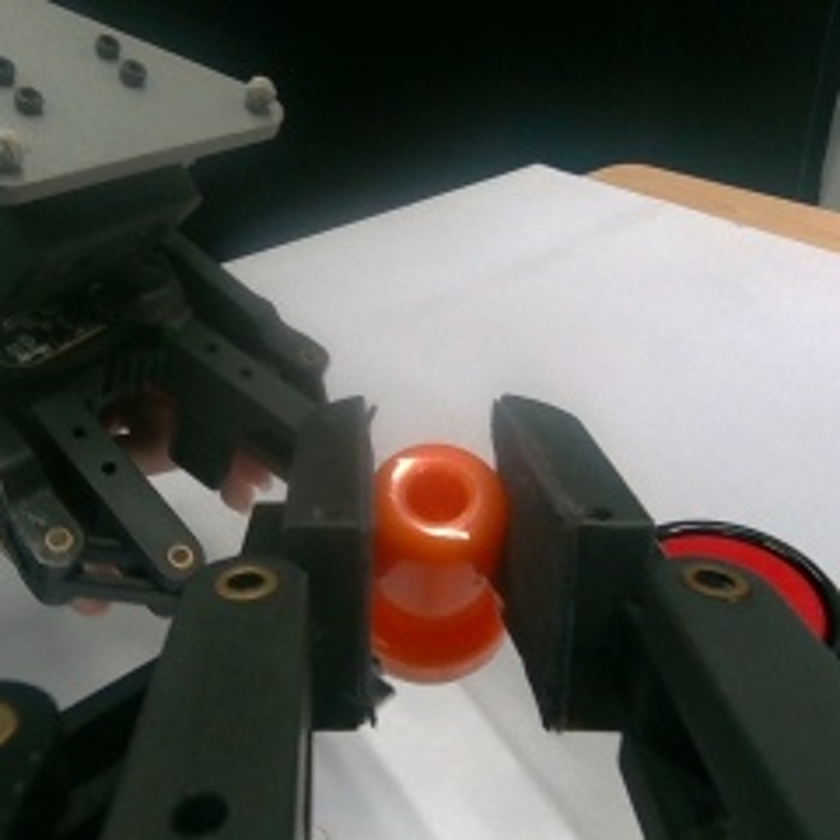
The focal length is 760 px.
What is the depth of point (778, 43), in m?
1.05
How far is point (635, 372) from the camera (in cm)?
35.2
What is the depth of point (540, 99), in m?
0.88
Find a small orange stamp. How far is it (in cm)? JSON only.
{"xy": [439, 561], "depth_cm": 8.4}
